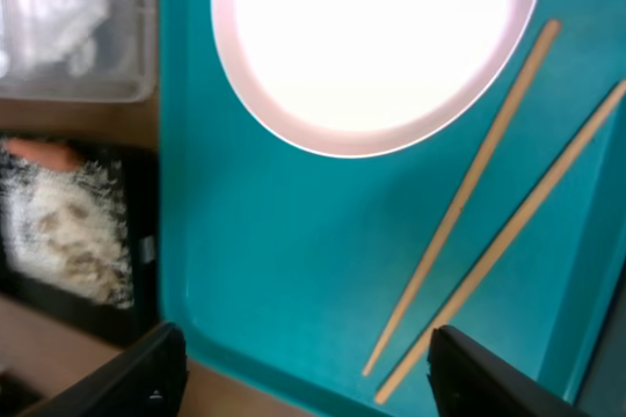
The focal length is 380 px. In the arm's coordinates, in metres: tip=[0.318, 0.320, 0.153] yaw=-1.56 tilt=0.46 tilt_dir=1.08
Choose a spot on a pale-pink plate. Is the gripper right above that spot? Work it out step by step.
Pale-pink plate: pixel (369, 70)
Going straight down, the gripper lands at: (409, 214)
Offset right in the image ≈ -0.028 m
Offset up in the image ≈ 0.087 m
Image right, in the arm's axes = (cos(yaw), sin(yaw)) = (cos(-1.56), sin(-1.56)) = (0.011, -1.000)
Image up, in the arm's axes = (-sin(yaw), cos(yaw)) = (1.000, 0.011)
Move = offset right × image right + offset up × image up = -0.028 × (0.011, -1.000) + 0.087 × (1.000, 0.011) = (0.087, 0.029) m
New position = tip + move = (0.318, 0.320) + (0.087, 0.029) = (0.405, 0.349) m
Length of the move = √(0.087² + 0.029²) = 0.092 m
Lined up (within 0.02 m)? 0.092 ≥ 0.02, so no
